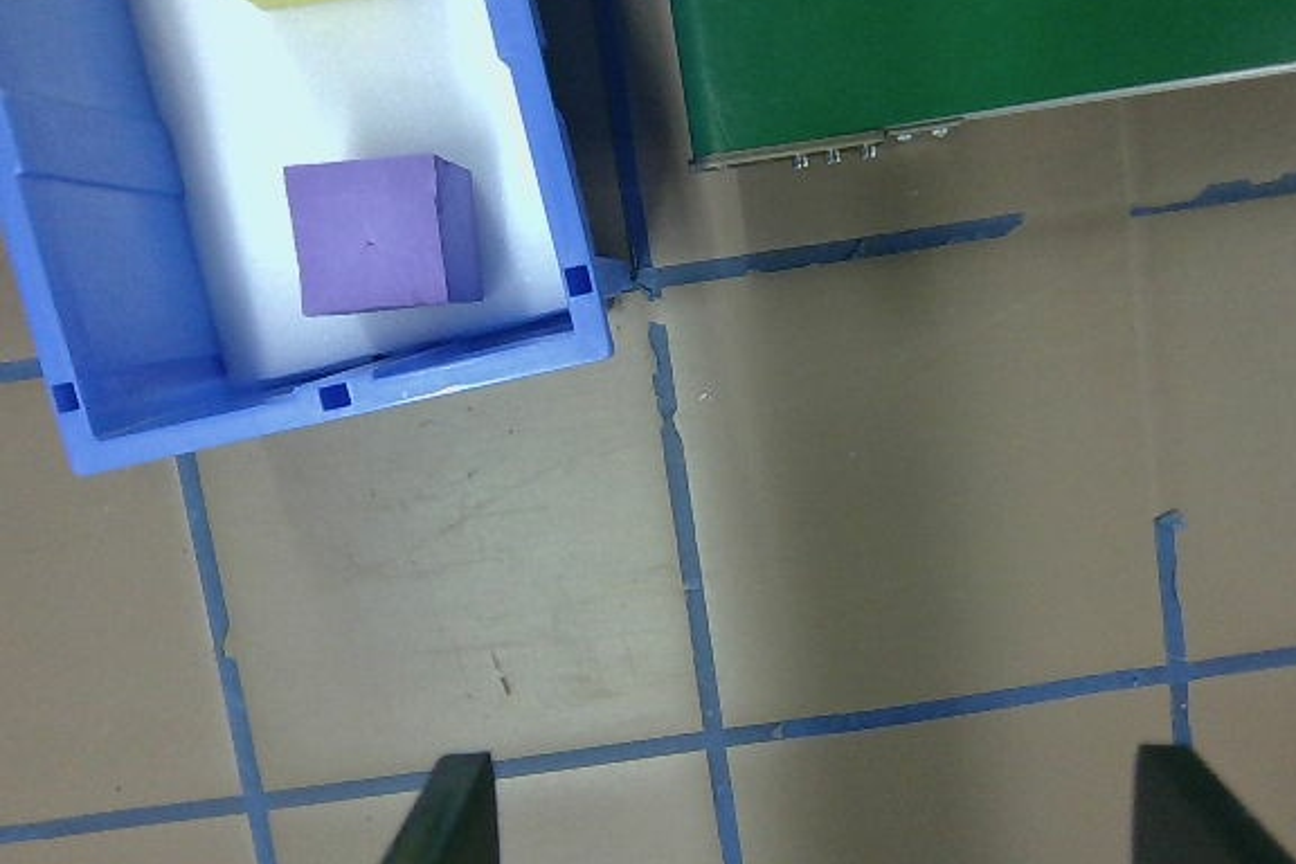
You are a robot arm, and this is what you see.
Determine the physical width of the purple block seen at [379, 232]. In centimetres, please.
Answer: The physical width of the purple block seen at [379, 232] comes out to 7.4 cm.
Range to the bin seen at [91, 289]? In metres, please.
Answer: Along the camera's viewing axis, the bin seen at [91, 289] is 0.394 m out.
